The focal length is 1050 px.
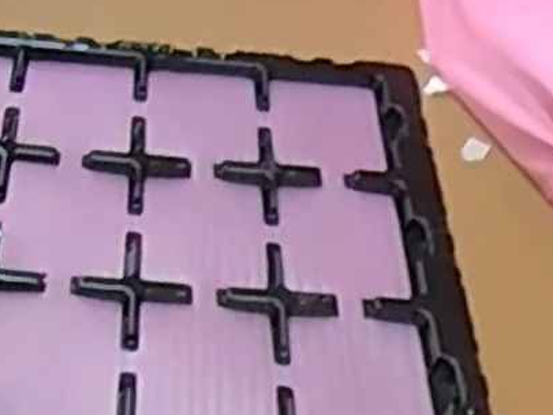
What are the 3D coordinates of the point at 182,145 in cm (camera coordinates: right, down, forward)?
(-6.2, -4.0, 68.5)

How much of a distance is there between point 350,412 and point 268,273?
0.342 feet

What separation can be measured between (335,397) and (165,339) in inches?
3.77

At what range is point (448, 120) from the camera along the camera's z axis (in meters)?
0.98

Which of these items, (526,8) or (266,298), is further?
(526,8)

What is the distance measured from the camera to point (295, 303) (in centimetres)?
60.2

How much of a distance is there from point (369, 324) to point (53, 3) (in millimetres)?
539

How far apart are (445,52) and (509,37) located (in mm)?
110

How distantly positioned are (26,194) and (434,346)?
258 millimetres

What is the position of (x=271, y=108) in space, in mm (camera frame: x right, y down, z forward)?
(-6, -66, 729)

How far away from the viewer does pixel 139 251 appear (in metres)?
0.61

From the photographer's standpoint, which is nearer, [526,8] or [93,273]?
[93,273]

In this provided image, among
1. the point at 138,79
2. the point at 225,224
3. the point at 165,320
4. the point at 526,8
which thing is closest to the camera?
the point at 165,320

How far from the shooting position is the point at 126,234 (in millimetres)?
621

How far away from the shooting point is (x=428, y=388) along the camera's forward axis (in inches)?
22.69

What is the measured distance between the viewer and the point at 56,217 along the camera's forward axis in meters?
0.62

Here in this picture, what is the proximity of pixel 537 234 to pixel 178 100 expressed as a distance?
37.7 centimetres

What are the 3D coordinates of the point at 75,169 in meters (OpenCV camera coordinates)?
(-0.127, -0.024, 0.656)

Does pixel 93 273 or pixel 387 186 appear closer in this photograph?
pixel 93 273

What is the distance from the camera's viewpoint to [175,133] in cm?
69.5

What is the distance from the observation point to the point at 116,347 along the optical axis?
553 millimetres

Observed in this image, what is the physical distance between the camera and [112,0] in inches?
39.90

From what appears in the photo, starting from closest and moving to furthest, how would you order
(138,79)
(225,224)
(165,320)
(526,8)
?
(165,320) < (225,224) < (138,79) < (526,8)
